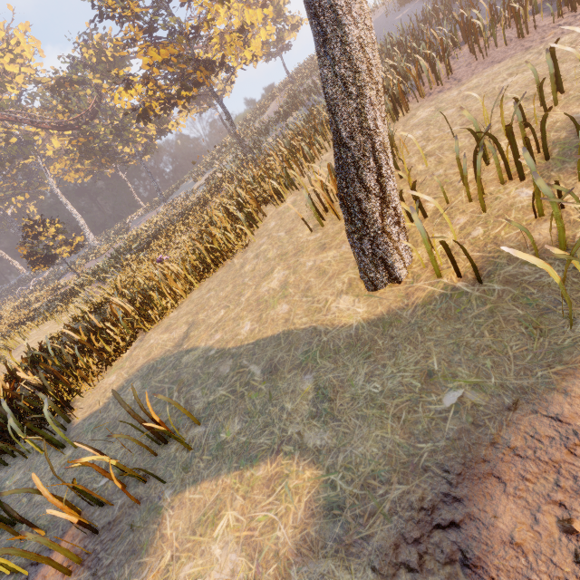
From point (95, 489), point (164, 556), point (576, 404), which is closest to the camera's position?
point (576, 404)

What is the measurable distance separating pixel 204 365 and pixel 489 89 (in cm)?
952

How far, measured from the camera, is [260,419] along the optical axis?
12.6 ft

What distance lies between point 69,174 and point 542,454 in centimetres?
6194

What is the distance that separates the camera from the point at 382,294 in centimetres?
436

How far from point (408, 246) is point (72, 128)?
149ft

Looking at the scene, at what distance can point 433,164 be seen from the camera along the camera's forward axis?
6.32 meters

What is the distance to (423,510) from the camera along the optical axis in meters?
2.23

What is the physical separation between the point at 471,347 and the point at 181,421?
4268mm

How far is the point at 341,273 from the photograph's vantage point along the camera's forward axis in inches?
212

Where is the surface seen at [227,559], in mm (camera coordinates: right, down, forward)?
(-574, 2495, 2684)

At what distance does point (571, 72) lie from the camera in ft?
18.4

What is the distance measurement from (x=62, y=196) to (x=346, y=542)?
6526cm

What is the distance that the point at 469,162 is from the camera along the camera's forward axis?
217 inches

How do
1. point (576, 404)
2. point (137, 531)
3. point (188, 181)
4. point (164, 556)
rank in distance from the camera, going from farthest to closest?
1. point (188, 181)
2. point (137, 531)
3. point (164, 556)
4. point (576, 404)

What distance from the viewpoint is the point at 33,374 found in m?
8.01

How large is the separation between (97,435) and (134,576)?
129 inches

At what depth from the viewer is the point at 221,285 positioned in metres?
8.55

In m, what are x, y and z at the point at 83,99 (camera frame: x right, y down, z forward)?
(-26.26, -24.30, 36.94)

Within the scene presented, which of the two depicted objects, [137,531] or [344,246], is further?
[344,246]

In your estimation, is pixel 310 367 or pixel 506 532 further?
pixel 310 367

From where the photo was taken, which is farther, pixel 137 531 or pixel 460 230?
pixel 460 230

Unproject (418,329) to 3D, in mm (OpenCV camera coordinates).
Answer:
(1566, 481, 3541)
